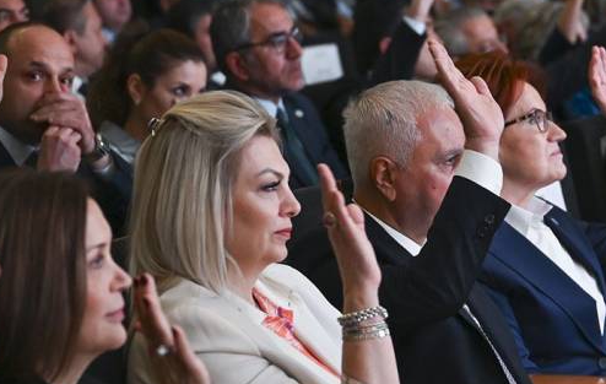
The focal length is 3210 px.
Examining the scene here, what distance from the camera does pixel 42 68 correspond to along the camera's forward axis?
6.78 meters

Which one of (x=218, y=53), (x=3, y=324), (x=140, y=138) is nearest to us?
(x=3, y=324)

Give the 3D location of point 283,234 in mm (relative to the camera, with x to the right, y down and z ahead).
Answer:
(-26, 58, 4315)

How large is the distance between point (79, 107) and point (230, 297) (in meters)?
2.17

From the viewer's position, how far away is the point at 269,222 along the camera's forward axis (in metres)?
4.25

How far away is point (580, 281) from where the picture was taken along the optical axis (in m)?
5.85

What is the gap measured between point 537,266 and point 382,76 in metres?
3.65

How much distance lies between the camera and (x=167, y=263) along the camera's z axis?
4218 millimetres

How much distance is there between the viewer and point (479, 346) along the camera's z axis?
5086 millimetres

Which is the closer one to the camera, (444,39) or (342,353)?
(342,353)

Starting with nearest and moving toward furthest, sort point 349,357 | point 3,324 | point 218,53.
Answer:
point 3,324, point 349,357, point 218,53

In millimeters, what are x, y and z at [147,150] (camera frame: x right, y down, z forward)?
(-208, -56, 4310)

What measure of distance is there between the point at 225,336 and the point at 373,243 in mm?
1128

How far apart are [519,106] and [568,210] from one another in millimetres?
1304

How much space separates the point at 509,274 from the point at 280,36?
306 cm

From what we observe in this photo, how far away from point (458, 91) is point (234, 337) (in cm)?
112

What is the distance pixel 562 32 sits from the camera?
10866 mm

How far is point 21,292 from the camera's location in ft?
11.0

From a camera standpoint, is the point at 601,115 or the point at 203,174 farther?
the point at 601,115

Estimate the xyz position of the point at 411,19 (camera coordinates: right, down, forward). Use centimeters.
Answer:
(31, -50, 928)

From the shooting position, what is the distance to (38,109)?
20.5 feet

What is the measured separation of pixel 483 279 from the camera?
557 cm

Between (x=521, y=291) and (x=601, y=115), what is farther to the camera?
(x=601, y=115)
